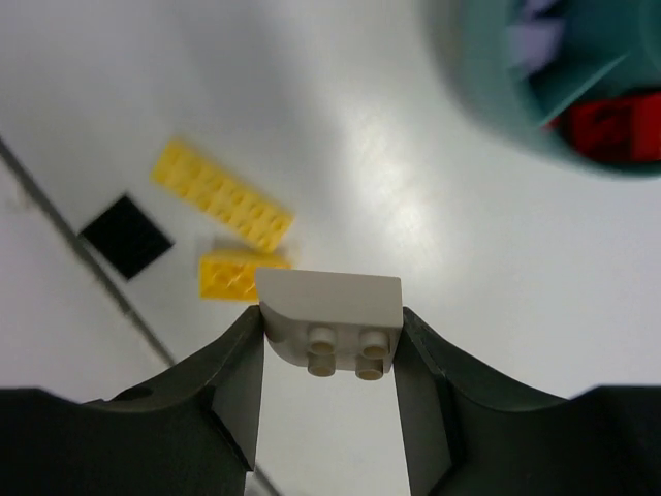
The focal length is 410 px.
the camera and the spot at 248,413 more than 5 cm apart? yep
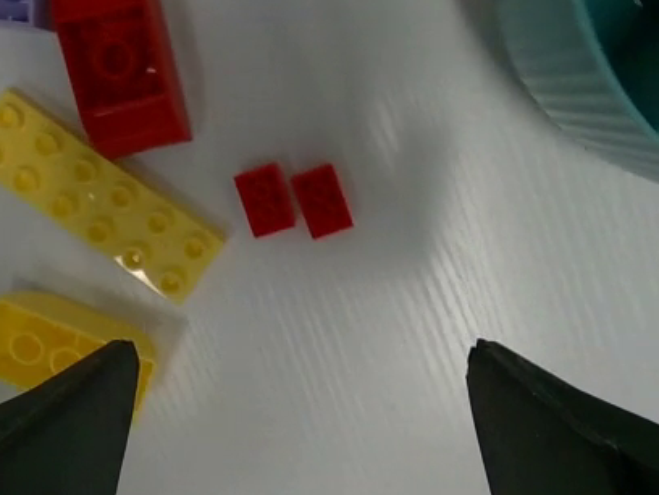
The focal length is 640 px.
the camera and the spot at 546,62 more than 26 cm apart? nope
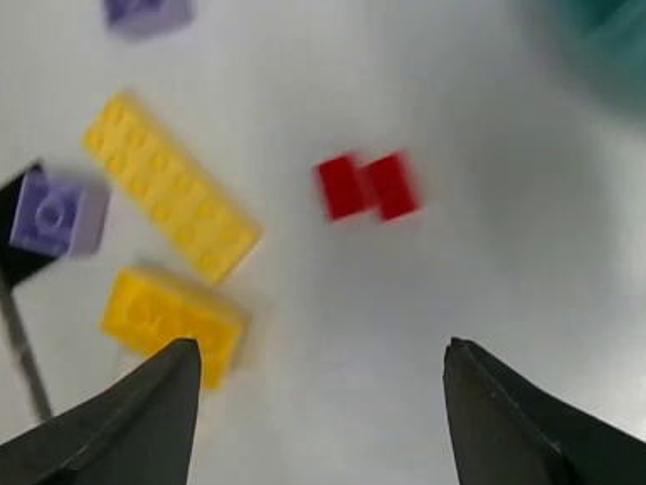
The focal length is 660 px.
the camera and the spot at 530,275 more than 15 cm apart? yep
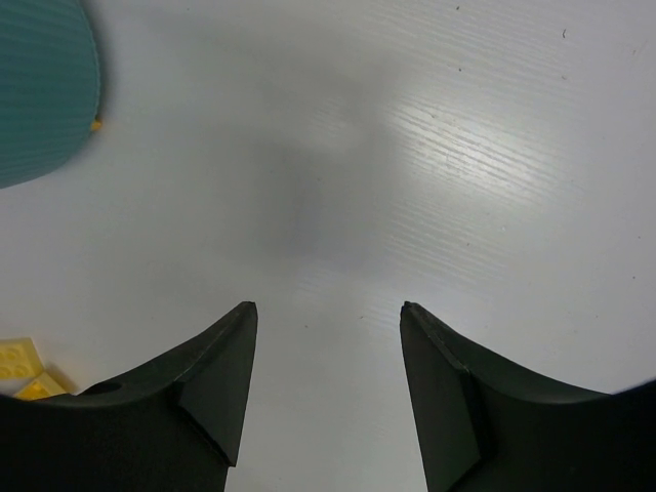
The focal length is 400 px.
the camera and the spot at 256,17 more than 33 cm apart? nope
